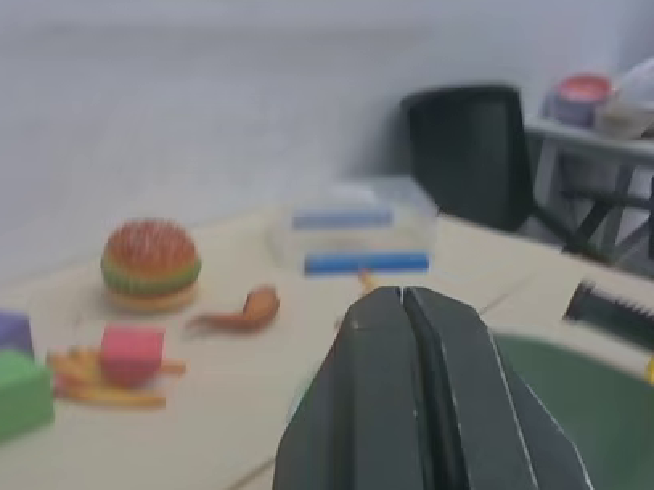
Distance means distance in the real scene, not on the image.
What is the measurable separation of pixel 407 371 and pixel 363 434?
0.010 metres

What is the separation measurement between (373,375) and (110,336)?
0.481 meters

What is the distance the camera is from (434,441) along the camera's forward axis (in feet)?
0.203

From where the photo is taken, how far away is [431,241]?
2.636 feet

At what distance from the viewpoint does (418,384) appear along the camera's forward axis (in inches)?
2.67

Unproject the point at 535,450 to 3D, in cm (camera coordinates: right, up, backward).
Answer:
(2.1, -2.1, -6.1)

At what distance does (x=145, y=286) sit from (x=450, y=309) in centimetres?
55.4

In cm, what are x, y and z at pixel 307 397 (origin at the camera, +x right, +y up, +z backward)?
(-0.2, -1.8, -7.6)

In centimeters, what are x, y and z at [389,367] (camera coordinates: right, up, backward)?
(0.7, -1.3, -6.9)

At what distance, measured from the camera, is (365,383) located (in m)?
0.066

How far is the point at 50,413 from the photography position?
18.07 inches

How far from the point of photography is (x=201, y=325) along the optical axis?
593 millimetres

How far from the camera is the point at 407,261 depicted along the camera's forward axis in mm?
746

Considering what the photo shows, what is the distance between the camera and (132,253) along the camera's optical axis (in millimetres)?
605

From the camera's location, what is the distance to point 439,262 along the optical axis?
772 mm
